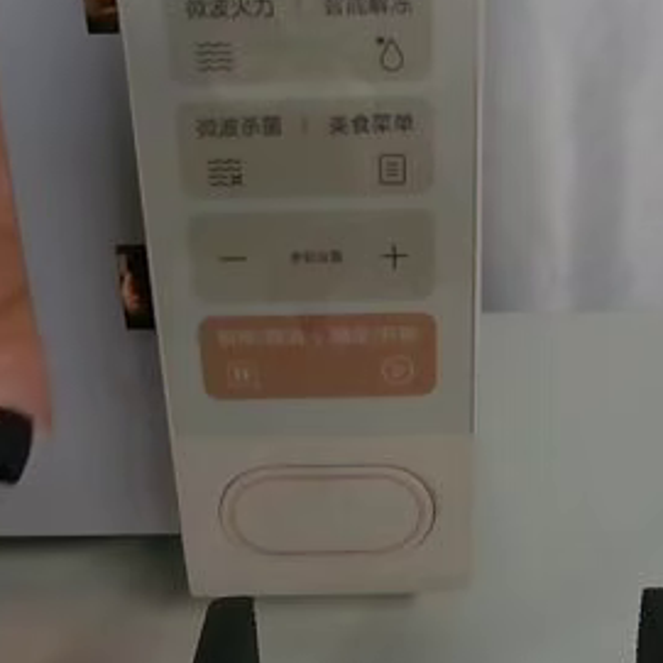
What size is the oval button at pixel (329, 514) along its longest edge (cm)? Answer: Approximately 5.8 cm.
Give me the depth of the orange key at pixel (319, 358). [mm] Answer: Estimated at 244 mm.
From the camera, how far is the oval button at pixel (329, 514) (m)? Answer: Approximately 0.262 m.
